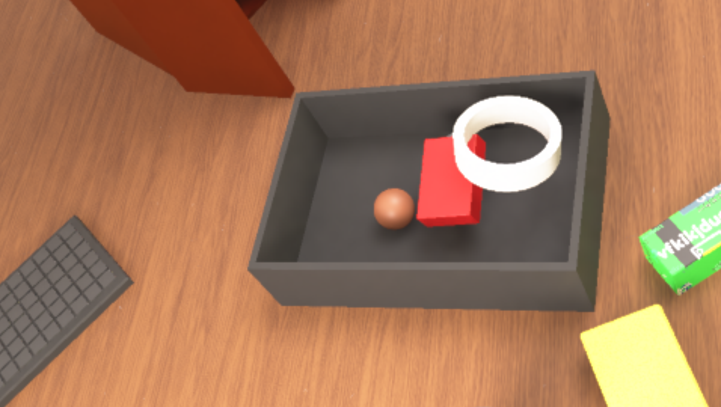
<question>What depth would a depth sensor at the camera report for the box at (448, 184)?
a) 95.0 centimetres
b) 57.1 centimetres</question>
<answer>a</answer>
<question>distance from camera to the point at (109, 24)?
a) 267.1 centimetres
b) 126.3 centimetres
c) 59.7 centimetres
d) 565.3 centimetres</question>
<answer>b</answer>
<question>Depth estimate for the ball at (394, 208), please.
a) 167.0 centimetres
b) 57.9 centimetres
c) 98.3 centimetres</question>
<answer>c</answer>
